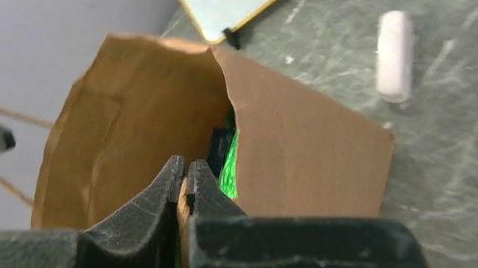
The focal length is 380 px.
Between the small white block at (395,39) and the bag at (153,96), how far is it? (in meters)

I'd say 0.291m.

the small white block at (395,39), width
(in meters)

About 0.040m.

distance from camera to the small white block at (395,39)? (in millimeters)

Close to 432mm.

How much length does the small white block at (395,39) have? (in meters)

Probably 0.107m.

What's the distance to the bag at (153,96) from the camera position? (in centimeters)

About 33.3cm.

